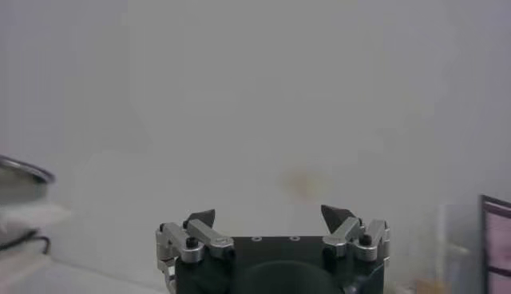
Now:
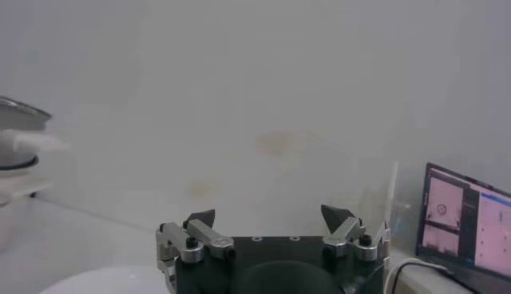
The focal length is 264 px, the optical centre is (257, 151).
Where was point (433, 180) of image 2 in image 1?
[490, 216]
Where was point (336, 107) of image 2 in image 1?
[365, 139]
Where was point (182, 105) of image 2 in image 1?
[198, 150]
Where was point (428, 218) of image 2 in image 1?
[491, 264]
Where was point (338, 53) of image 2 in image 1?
[361, 81]
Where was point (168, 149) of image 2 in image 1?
[185, 198]
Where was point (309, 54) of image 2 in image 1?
[330, 86]
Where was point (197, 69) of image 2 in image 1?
[212, 110]
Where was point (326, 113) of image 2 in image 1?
[354, 146]
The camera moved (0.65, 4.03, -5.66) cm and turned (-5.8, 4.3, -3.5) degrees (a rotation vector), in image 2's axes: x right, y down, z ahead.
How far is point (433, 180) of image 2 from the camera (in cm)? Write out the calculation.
Same point in image 1: (490, 216)
Lens distortion: small
Without the rotation = (490, 216) rotated by (5.8, -4.3, 3.5) degrees = (449, 198)
Disparity in y = 198 - 180 = 18 px
Pixels from centre = 198 - 151 = 47 px
Depth = (focal length · move down - pixels from centre · move ahead) / disparity = (264 · 4.03 - 47 · (-5.66)) / 18 = (1063.92 - (-266.02)) / 18 = 1329.94 / 18 = 73.9 cm
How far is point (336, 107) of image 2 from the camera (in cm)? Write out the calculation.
Same point in image 1: (365, 139)
Lens distortion: small
Without the rotation = (365, 139) rotated by (5.8, -4.3, 3.5) degrees = (345, 119)
Disparity in y = 119 - 107 = 12 px
Pixels from centre = 119 - 151 = -32 px
Depth = (focal length · move down - pixels from centre · move ahead) / disparity = (264 · 4.03 - (-32) · (-5.66)) / 12 = (1063.92 - 181.12) / 12 = 882.8 / 12 = 73.6 cm
